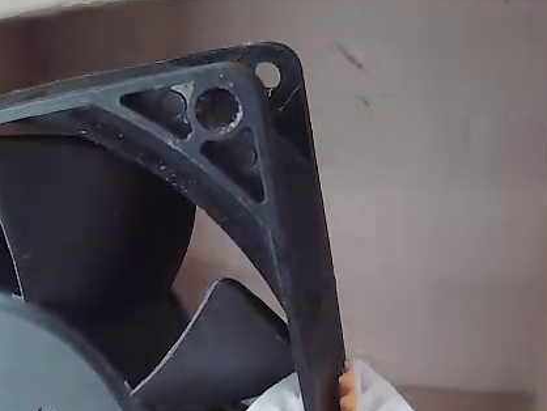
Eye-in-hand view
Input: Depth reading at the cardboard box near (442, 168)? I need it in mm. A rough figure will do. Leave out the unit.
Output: 198
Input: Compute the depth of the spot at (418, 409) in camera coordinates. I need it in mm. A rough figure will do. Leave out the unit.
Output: 221
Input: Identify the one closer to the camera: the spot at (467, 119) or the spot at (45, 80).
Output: spot at (467, 119)
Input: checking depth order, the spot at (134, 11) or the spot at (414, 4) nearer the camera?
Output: spot at (414, 4)
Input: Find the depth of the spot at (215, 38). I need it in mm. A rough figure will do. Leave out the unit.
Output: 212
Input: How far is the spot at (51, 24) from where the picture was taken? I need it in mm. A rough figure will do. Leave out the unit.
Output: 226
